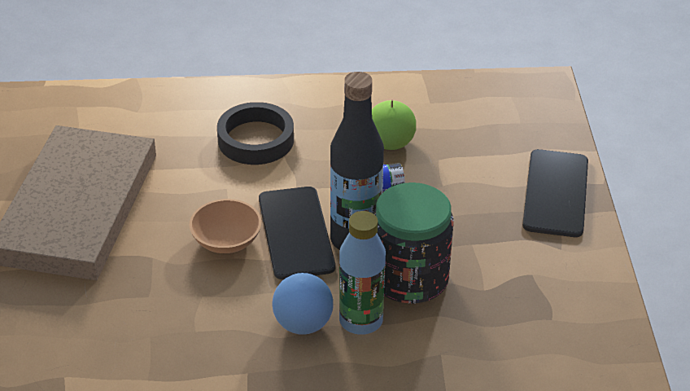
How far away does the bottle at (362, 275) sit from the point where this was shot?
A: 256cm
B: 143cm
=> B
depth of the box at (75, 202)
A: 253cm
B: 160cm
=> B
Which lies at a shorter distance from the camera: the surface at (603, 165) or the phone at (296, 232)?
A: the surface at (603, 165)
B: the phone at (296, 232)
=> B
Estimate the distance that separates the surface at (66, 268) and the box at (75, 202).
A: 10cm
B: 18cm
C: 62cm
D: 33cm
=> A
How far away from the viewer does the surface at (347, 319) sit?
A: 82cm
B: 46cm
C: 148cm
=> C
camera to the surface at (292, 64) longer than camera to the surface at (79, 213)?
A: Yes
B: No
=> A
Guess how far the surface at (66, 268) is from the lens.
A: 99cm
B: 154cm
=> B
